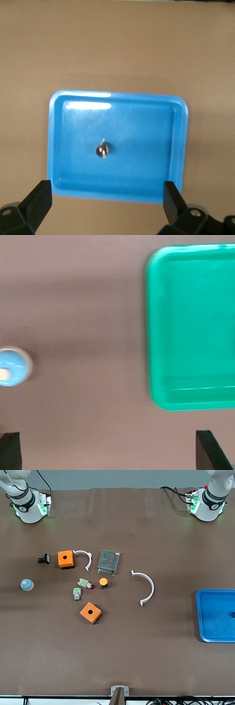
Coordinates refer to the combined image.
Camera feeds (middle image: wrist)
**Let me know the depth of the surface at 88,355. Report lengths in cm. Round it. Answer in JSON.**
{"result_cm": 50}

**Let me know the depth of the surface at 5,438. Report lengths in cm. Round it. Answer in JSON.**
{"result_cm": 15}

**Let me know the depth of the surface at 232,414. Report lengths in cm. Round it. Answer in JSON.**
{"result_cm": 53}

**Let me know the depth of the surface at 85,433. Report lengths in cm. Round it. Answer in JSON.**
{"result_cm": 55}

**Let me know the depth of the surface at 95,368. Report lengths in cm. Round it. Answer in JSON.**
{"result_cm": 51}

**Let me know the depth of the surface at 193,319. Report lengths in cm. Round it. Answer in JSON.**
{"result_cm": 47}

